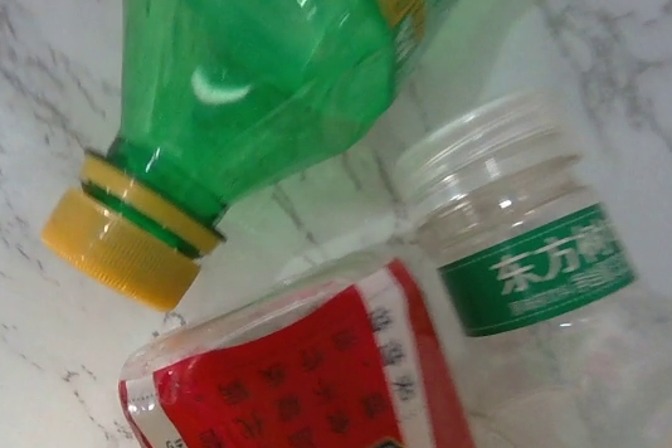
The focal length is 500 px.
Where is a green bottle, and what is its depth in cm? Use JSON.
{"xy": [252, 83], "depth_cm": 8.5}
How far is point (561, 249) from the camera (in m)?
0.102
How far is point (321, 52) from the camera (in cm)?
8.3
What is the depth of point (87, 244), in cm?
9.0
